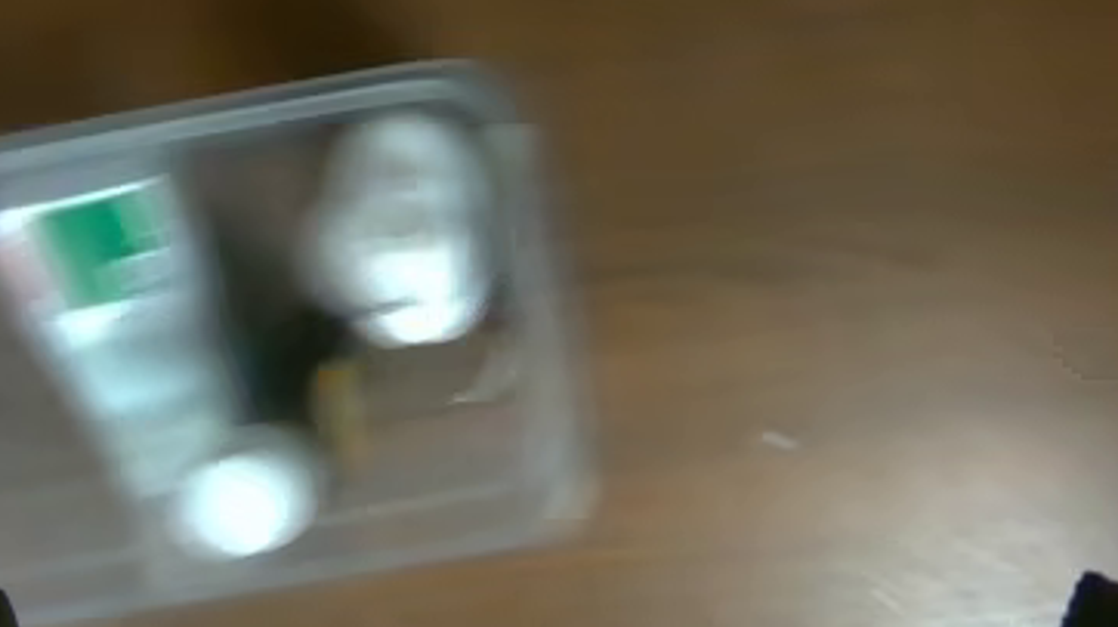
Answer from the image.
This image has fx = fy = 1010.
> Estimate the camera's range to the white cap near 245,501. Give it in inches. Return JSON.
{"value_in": 10.2}
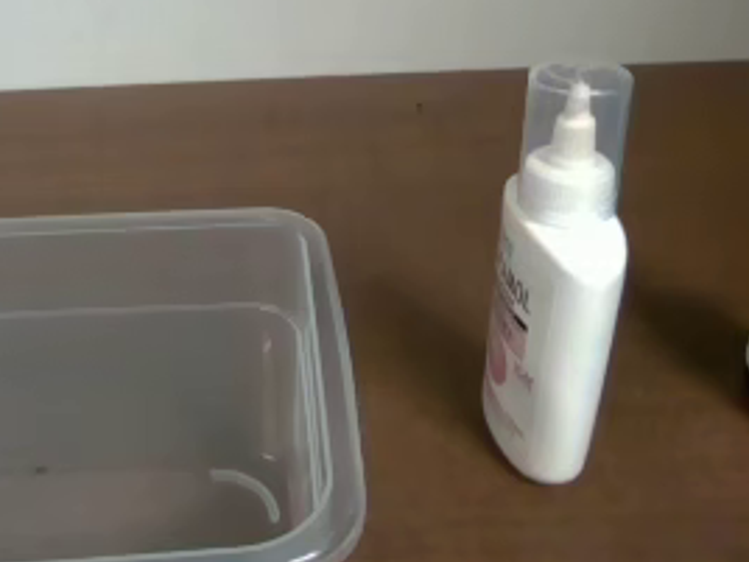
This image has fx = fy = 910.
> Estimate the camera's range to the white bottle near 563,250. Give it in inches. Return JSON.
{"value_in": 10.6}
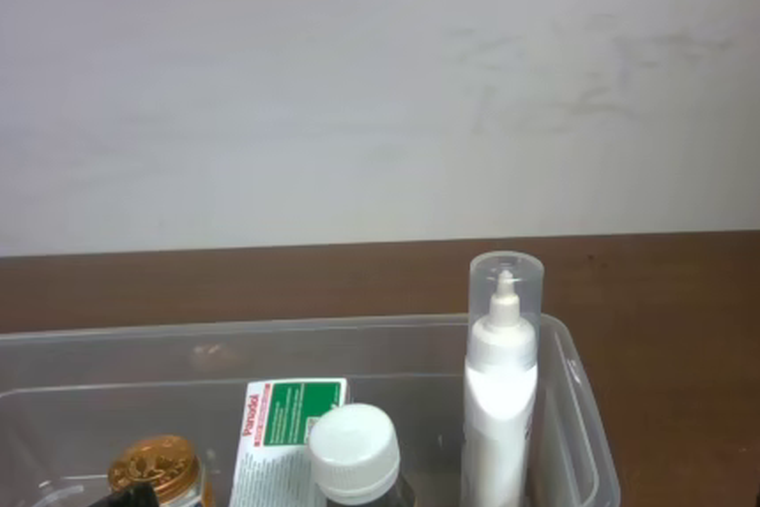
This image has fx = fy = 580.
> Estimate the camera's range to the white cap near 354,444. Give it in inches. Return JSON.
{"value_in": 7.6}
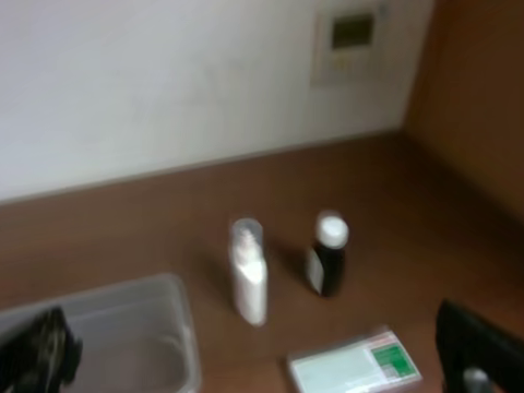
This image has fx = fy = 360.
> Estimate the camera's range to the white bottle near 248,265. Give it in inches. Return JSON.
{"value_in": 15.1}
